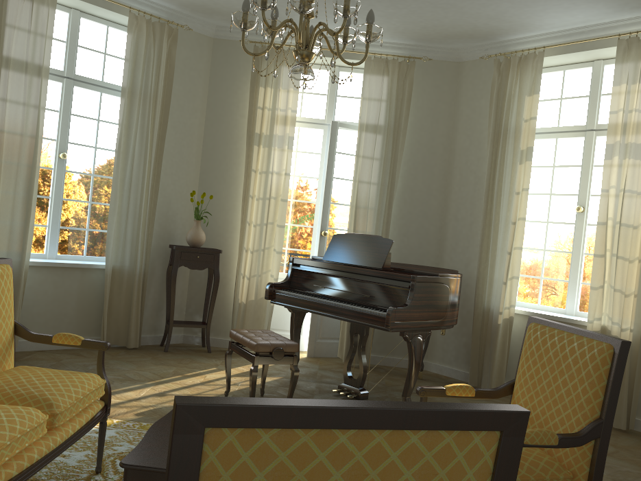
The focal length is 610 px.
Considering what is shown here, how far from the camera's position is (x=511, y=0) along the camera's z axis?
5.32 meters

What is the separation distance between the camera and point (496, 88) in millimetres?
6250

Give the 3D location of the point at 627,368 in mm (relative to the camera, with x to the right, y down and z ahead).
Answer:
(2592, 1076, 5108)

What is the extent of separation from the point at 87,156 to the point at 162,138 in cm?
80

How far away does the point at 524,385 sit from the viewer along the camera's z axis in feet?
9.54

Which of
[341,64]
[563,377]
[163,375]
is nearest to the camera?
[563,377]

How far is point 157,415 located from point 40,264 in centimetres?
235

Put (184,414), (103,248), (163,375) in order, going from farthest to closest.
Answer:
(103,248)
(163,375)
(184,414)

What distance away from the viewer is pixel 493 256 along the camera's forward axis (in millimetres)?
6200

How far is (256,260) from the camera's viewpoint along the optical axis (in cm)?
675

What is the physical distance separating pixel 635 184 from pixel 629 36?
55.6 inches

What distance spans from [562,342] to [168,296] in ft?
15.7

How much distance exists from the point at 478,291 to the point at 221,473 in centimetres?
548

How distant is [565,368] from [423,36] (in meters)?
4.67

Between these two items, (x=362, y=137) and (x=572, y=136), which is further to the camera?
(x=362, y=137)

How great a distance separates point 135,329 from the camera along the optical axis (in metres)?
6.33

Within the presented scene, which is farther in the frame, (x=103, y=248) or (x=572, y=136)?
(x=103, y=248)

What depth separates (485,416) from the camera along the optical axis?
3.70 feet

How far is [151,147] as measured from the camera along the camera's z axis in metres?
6.32

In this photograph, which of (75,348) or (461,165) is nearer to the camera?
(75,348)

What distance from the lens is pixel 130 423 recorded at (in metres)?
4.03

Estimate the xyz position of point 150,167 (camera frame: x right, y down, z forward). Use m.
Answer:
(-1.76, -0.75, 6.32)

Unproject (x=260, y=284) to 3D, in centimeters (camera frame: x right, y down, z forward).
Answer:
(-67, 49, 679)
